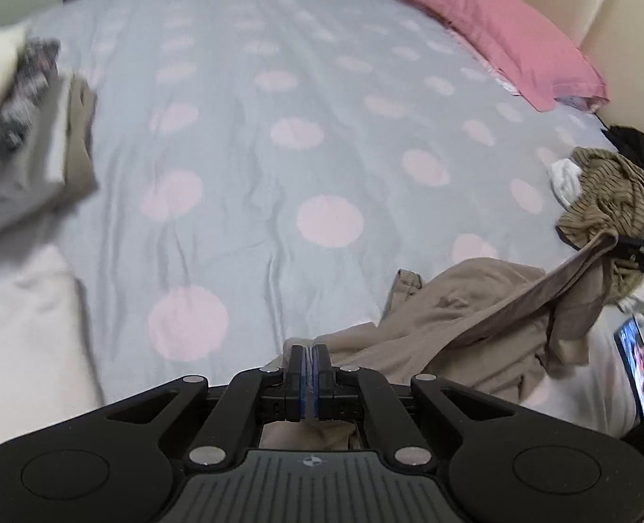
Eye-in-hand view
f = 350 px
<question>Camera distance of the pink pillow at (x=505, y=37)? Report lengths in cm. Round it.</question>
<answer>Around 71 cm</answer>
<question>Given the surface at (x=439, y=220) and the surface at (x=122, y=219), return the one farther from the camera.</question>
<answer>The surface at (x=439, y=220)</answer>
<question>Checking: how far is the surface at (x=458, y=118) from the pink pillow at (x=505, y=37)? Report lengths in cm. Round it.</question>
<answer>Around 47 cm</answer>
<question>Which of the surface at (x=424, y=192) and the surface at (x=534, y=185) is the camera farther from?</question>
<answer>The surface at (x=534, y=185)</answer>
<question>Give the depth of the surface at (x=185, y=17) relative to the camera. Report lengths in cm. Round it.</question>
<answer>Around 64 cm</answer>
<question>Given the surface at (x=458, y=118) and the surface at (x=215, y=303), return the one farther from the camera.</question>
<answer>The surface at (x=458, y=118)</answer>
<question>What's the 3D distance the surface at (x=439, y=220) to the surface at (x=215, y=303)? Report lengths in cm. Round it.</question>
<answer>Around 27 cm</answer>
